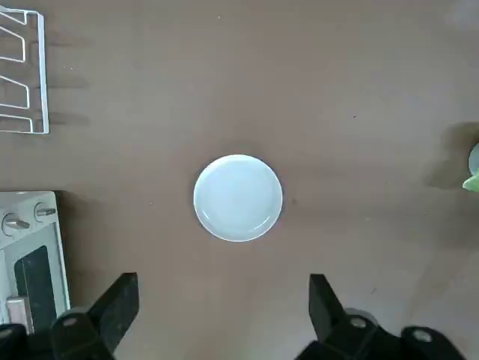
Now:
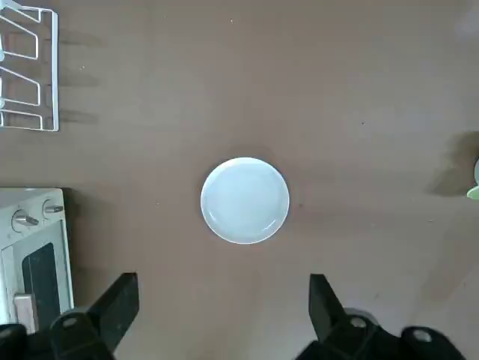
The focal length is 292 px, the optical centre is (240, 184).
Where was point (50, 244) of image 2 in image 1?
[44, 247]
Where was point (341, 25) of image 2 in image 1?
[330, 18]
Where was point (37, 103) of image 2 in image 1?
[26, 106]
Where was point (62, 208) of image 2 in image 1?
[55, 211]
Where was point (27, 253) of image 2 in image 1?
[19, 256]
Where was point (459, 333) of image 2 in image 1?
[458, 325]
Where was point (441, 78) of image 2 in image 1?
[432, 69]
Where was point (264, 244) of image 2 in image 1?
[259, 241]
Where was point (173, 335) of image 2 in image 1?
[170, 335]
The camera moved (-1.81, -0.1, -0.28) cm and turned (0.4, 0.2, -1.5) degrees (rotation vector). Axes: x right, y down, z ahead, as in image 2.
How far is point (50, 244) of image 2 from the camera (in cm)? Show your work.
In image 1: (44, 247)
Lens distortion: small
Without the rotation = (44, 247) rotated by (-0.4, -0.2, 1.5) degrees = (41, 244)
Shift in x = 41 − 50 = -9 px, too small to triangulate
Depth by eye ≈ 55.8 cm
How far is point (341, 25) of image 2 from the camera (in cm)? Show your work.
In image 1: (330, 18)
Lens distortion: small
Without the rotation = (330, 18) rotated by (-0.4, -0.2, 1.5) degrees = (333, 23)
Shift in x = 333 − 341 = -8 px, too small to triangulate
Depth by eye ≈ 57.1 cm
